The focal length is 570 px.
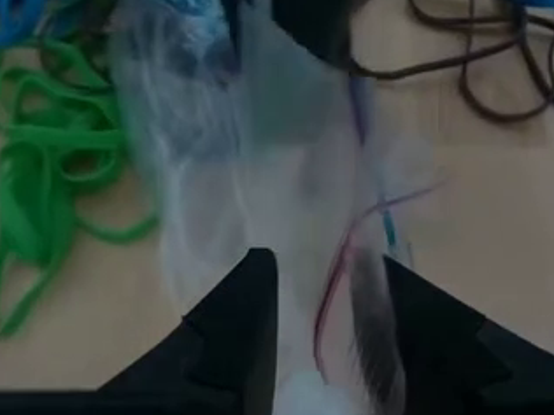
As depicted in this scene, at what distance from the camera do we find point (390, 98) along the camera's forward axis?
0.202 metres

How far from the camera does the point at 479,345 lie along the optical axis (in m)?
0.069

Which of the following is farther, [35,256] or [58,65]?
[58,65]

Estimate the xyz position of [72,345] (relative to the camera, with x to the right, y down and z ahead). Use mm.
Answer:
(-62, 42, 173)

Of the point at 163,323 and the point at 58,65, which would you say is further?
the point at 58,65

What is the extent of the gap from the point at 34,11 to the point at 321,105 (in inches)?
5.54

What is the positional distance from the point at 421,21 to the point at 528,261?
0.322 feet

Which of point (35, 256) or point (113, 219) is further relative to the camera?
point (113, 219)

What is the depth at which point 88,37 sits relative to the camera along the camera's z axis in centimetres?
21.0

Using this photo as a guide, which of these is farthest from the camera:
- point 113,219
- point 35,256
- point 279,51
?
point 113,219

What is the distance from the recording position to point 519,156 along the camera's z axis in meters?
0.192

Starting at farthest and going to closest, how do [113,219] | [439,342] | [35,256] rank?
[113,219] > [35,256] > [439,342]

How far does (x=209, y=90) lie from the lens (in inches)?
7.62

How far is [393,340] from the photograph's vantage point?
8.3 centimetres

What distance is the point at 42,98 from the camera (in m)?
0.202

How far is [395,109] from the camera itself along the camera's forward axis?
20.1cm

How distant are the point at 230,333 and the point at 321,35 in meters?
0.065

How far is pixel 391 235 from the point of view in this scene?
0.600 ft

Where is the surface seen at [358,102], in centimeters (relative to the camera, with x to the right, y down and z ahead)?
(2.9, -3.8, 20.2)

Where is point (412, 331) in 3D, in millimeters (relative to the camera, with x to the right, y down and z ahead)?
(18, 16, 75)

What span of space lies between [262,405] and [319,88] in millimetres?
63

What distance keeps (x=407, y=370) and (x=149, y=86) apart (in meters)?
0.151

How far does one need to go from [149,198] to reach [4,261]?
5.0 cm
